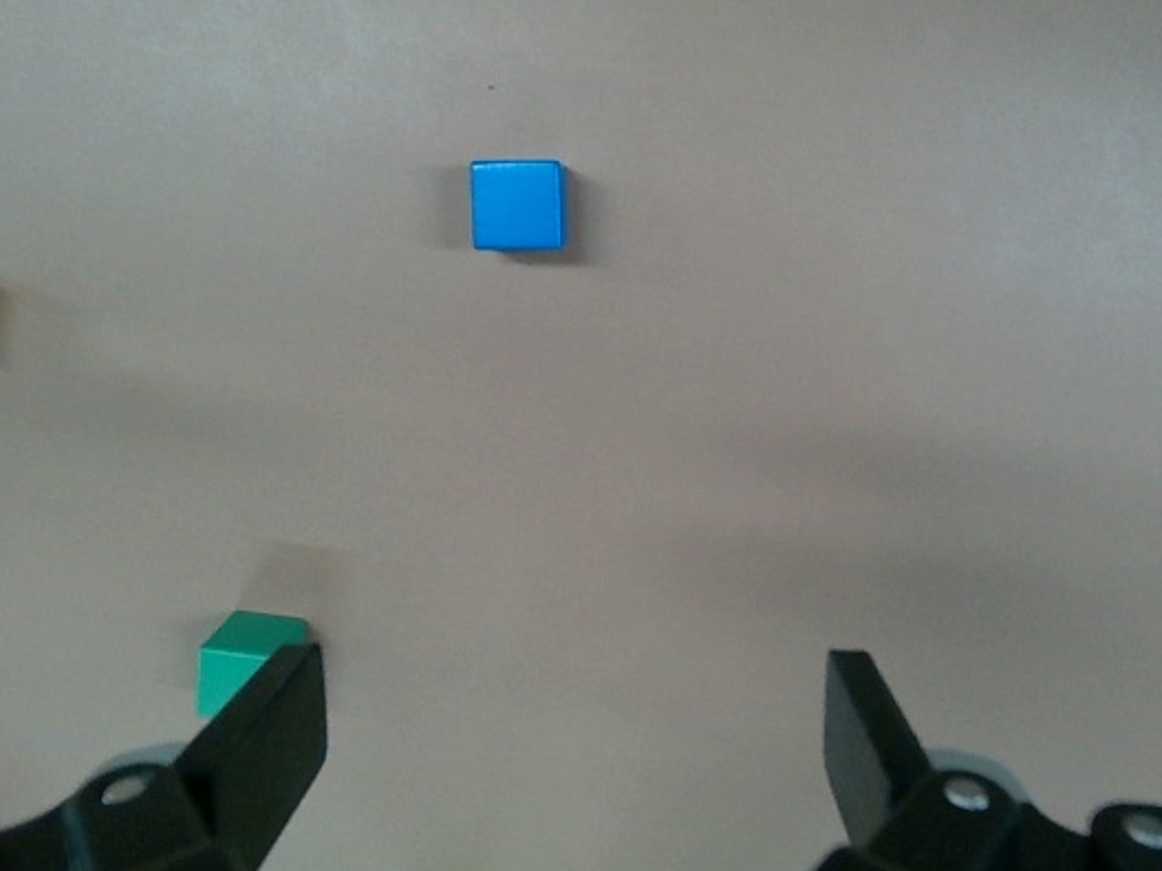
Input: Quick one: is the blue block at (519, 197) under 1 inch wide? Return a boolean.
Output: false
Input: Work out how far the green cube is from the camera's viewpoint. (Unit: inches) Just the number.
Output: 21.3
